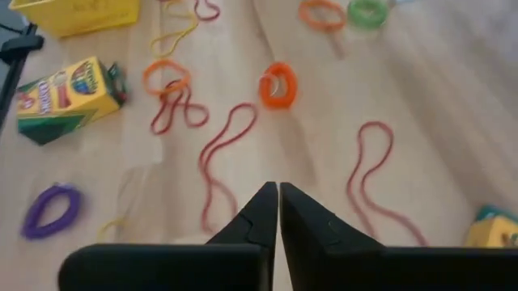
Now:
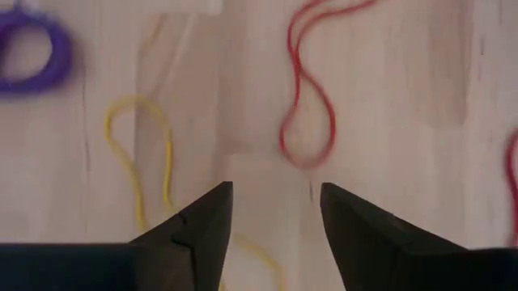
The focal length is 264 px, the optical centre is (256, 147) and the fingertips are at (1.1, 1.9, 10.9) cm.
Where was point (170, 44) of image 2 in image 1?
[135, 185]
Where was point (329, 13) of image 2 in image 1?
[221, 144]
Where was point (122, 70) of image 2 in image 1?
[108, 206]
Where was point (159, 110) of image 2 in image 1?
[130, 223]
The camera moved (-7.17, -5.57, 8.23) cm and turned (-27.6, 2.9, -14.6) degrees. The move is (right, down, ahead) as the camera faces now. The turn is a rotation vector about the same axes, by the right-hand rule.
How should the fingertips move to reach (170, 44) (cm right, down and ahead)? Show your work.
In image 1: (135, 185)
Lens distortion: small
With the camera's turn undone = (135, 185) rotated by (27.6, -2.9, 14.6) degrees = (119, 16)
Disparity in x = 119 - 170 = -51 px
Pixels from centre = 119 - 256 = -137 px
Depth = (focal length * move right - pixels from centre * move ahead) / disparity = (264 * (-7.17) - (-137) * 8.23) / (-51) = (-1892.88 - (-1127.51)) / (-51) = -765.37 / (-51) = 15.0 cm
Right of the camera = (x - centre x) * depth / focal length = (170 - 256) * 15.0 / 264 = -4.9 cm
Down from the camera = (y - centre y) * depth / focal length = (44 - 147) * 15.0 / 264 = -5.9 cm
Offset = (right, down, depth) - fingertips = (-4.9, -5.9, 15.0) - (1.1, 1.9, 10.9) = (-6.0, -7.8, 4.1) cm
Between the fingers? no
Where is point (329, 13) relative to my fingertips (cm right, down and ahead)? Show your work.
In image 1: (221, 144)
Lens distortion: small
With the camera's turn undone = (221, 144) rotated by (27.6, -2.9, 14.6) degrees = (221, -7)
Disparity in x = 221 - 329 = -108 px
Pixels from centre = 221 - 256 = -35 px
Depth = (focal length * move right - pixels from centre * move ahead) / disparity = (264 * (-7.17) - (-35) * 8.23) / (-108) = (-1892.88 - (-288.05)) / (-108) = -1604.83 / (-108) = 14.9 cm
Right of the camera = (x - centre x) * depth / focal length = (329 - 256) * 14.9 / 264 = 4.1 cm
Down from the camera = (y - centre y) * depth / focal length = (13 - 147) * 14.9 / 264 = -7.6 cm
Offset = (right, down, depth) - fingertips = (4.1, -7.6, 14.9) - (1.1, 1.9, 10.9) = (3.0, -9.5, 4.0) cm
Between the fingers? no
